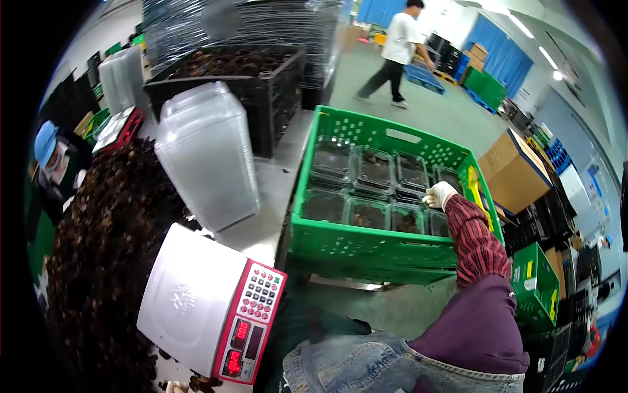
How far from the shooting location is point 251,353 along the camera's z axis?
1.075 feet

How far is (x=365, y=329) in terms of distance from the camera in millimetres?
440

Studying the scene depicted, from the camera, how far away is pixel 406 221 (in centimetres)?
62.3

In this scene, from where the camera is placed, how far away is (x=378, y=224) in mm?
590

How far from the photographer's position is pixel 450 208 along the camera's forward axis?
0.424 meters

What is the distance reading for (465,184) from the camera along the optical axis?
666 millimetres

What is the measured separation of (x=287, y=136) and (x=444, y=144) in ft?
1.986

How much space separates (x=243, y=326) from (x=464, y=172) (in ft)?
2.919

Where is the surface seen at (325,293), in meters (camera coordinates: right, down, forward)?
(-0.044, 0.560, 1.222)

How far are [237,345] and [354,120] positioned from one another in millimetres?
699

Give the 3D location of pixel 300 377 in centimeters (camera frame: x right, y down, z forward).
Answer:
(-4.5, 24.1, 20.4)

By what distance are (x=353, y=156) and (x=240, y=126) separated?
14.91 inches

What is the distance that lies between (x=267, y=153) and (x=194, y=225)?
32.8 cm

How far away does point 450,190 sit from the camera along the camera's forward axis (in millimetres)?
448

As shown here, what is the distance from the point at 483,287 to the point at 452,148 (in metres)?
0.589

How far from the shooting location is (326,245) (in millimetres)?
444

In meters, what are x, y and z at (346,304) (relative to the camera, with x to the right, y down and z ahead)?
(0.094, 0.634, 1.190)

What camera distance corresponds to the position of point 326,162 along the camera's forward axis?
0.594 m
